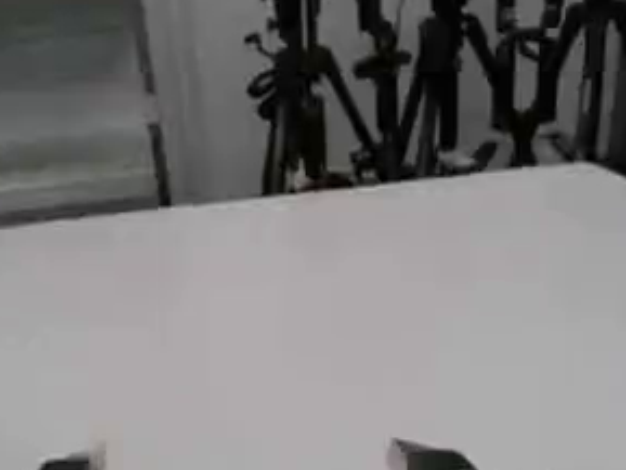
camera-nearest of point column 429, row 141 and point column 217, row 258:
point column 217, row 258
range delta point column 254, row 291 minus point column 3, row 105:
-94 centimeters
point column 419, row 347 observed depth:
41 centimeters
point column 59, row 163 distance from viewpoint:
134 centimeters
